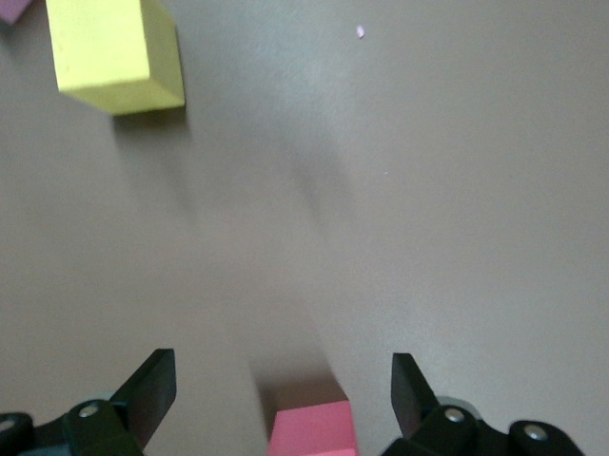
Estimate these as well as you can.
If a laser pointer held at the yellow block at (x=115, y=47) put its dot on the bright pink cube at (x=318, y=429), in which direction across the image was it shining, left or right?
right
For someone standing in front of the camera and facing it, is the yellow block at (x=115, y=47) to their right or left?
right
